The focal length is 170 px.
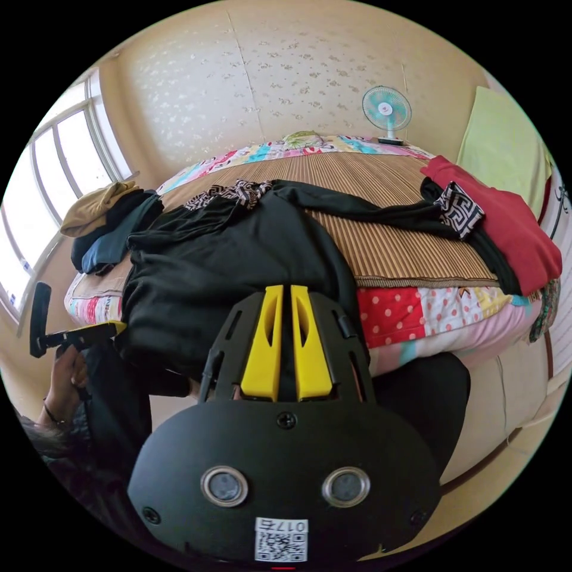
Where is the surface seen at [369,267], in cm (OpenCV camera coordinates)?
(13.3, -3.9, 24.4)

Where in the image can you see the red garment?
[506,227]

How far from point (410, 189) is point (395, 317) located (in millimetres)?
521

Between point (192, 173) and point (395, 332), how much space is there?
1.80 metres

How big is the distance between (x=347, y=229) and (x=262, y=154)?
1263mm

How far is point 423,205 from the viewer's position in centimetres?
26.5

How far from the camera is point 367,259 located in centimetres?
25.4

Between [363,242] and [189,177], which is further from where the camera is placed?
[189,177]

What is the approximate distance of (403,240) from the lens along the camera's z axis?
27.4 cm

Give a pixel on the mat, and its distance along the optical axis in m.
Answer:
(386, 238), 0.279 m

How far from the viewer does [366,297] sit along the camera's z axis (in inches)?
8.73

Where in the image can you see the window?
(54, 179)

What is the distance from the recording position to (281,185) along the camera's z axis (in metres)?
0.45

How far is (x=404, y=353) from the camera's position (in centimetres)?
19.4

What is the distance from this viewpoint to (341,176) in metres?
0.51

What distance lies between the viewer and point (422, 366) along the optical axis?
0.18 m

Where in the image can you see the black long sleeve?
(238, 262)

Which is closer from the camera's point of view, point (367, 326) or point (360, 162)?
point (367, 326)

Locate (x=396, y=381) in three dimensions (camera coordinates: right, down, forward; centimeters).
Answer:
(16.2, 13.0, 19.3)

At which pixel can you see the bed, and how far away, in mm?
[416,322], 192 mm

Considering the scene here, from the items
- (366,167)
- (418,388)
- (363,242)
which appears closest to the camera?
(418,388)

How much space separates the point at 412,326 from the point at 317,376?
0.21 meters
